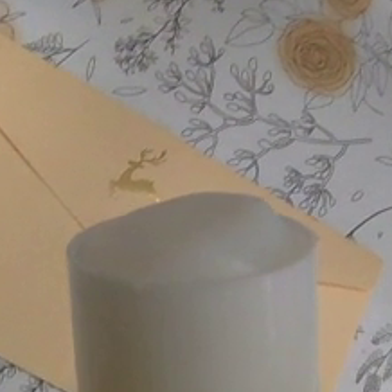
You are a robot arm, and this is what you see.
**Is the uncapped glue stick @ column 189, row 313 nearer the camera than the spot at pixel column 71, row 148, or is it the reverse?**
The uncapped glue stick @ column 189, row 313, I think.

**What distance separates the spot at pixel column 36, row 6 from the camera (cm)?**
29.0 centimeters.

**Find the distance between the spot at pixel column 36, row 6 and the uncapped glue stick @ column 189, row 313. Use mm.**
~258 millimeters

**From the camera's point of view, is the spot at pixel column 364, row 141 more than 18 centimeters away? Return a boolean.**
True

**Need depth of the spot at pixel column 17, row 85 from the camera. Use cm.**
Depth: 27.7 centimeters.

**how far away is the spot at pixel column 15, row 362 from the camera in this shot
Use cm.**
25.2 centimeters or so.

